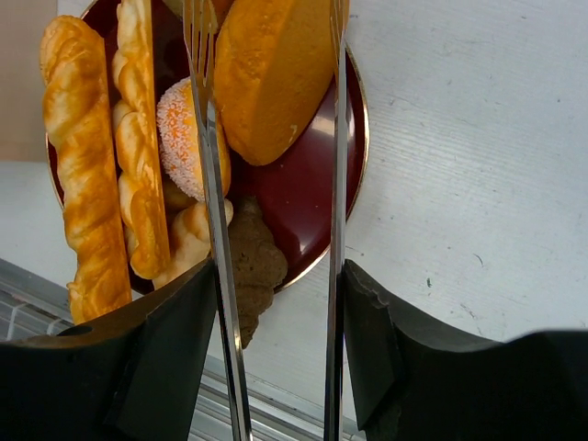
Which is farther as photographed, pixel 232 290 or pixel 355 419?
pixel 355 419

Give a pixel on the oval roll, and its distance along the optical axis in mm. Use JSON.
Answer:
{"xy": [276, 73], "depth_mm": 234}

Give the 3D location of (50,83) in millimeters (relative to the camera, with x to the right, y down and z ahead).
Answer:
(-157, -92, 228)

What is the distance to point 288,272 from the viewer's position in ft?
1.05

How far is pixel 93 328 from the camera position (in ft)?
0.25

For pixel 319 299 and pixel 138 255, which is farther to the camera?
pixel 319 299

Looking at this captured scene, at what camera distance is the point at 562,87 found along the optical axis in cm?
27.1

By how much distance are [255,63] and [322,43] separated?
56 millimetres

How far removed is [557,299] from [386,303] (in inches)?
10.88

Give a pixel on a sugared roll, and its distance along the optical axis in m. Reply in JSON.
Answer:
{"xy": [179, 129], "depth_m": 0.244}

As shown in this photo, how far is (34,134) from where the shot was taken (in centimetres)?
34.4

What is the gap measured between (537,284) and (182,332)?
30.2 centimetres

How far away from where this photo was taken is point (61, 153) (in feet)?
0.76

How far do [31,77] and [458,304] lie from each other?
44.4 centimetres

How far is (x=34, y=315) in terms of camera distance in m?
0.41

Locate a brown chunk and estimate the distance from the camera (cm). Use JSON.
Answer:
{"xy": [257, 266], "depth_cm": 28.0}

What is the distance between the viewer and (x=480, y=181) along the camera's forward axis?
29.2cm

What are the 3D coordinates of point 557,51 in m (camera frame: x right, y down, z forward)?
(0.199, -0.132, 0.269)

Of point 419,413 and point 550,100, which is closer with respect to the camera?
point 419,413

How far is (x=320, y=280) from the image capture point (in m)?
0.33
